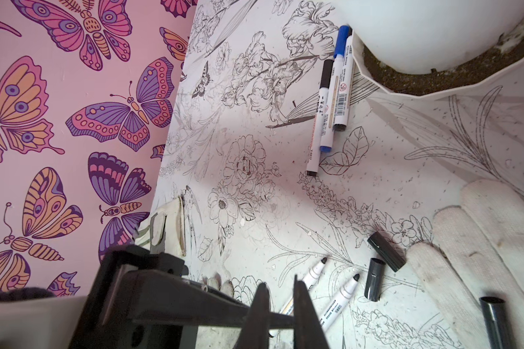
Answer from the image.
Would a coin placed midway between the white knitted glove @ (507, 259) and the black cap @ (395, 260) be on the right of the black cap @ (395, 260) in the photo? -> yes
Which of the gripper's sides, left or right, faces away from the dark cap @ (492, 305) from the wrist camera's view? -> left
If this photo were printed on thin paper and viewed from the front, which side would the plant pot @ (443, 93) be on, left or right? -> right
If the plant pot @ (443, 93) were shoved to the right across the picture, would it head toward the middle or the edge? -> the edge
